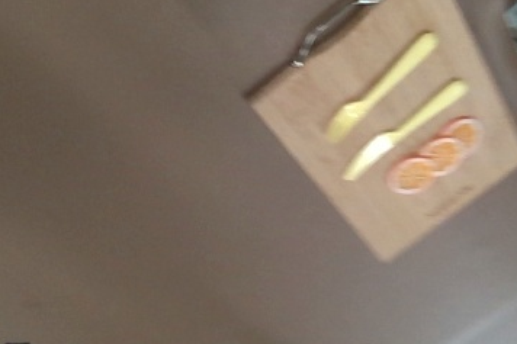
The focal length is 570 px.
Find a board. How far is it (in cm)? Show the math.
Location: (302, 97)
Edges: (315, 183), (482, 56)
Span in pixels = √((482 − 315)² + (183 − 56)²) = 210 px
True span ≈ 24.2 cm
Distance from the camera = focal length × true span ÷ span in pixels = 570 × 24.2 ÷ 210 = 65.7 cm
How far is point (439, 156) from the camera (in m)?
0.710
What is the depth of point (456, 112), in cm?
68.2
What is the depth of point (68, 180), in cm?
61.2
